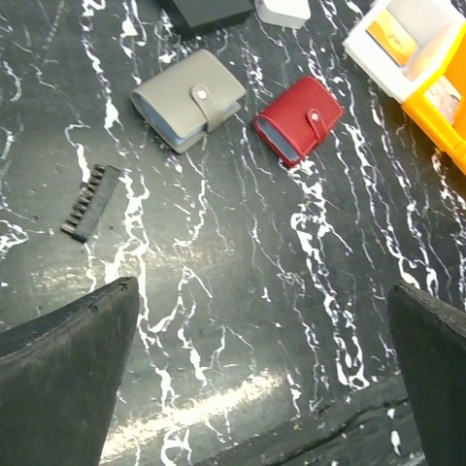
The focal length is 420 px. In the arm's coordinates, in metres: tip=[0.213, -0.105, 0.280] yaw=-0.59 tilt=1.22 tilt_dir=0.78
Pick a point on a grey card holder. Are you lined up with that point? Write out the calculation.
Grey card holder: pixel (185, 102)
Going straight down, the gripper lands at: (120, 331)
Offset right in the image ~ 0.034 m
Offset up in the image ~ 0.229 m
Image right, in the arm's axes = (cos(yaw), sin(yaw)) = (cos(-0.59), sin(-0.59)) = (0.831, -0.556)
Image up, in the arm's axes = (-sin(yaw), cos(yaw)) = (0.556, 0.831)
Move = offset right * image right + offset up * image up = 0.034 * (0.831, -0.556) + 0.229 * (0.556, 0.831) = (0.156, 0.171) m
Goal = tip + move = (0.213, -0.105) + (0.156, 0.171) = (0.369, 0.066) m
Distance to move = sqrt(0.156**2 + 0.171**2) = 0.231 m
Lined up (within 0.02 m)? 0.231 >= 0.02, so no
